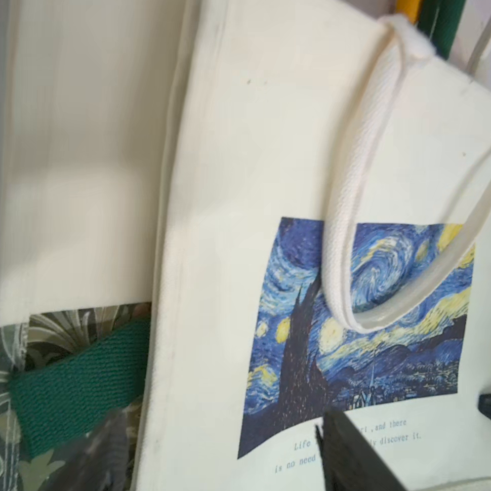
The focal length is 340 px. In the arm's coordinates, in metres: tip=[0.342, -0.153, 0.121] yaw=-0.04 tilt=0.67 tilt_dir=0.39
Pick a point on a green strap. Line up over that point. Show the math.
Green strap: pixel (78, 386)
Where the gripper would land: (133, 330)
Offset right in the picture ~ -0.023 m
Offset up in the picture ~ -0.018 m
Picture right, in the arm's axes = (cos(yaw), sin(yaw)) = (cos(-0.04), sin(-0.04)) = (0.999, -0.040)
Picture up, in the arm's axes = (-sin(yaw), cos(yaw)) = (0.040, 0.999)
Move = offset right * picture right + offset up * picture up = -0.023 * (0.999, -0.040) + (-0.018) * (0.040, 0.999) = (-0.024, -0.017) m
Goal = tip + move = (0.342, -0.153) + (-0.024, -0.017) = (0.318, -0.170) m
Distance to move = sqrt((-0.024)**2 + (-0.017)**2) = 0.029 m
Lined up to begin with (within 0.02 m)? 0.029 >= 0.02, so no
